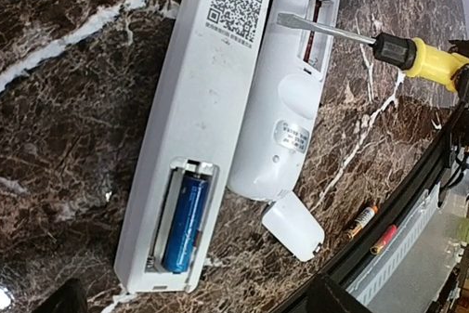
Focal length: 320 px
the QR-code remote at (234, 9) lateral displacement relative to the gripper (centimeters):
right 1.6
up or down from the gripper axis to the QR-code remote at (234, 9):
up
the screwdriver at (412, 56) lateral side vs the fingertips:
right
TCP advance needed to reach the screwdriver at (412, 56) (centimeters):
5.8
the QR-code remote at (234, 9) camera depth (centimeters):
12.7
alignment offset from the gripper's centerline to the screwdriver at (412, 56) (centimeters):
right 9.7, up 6.8
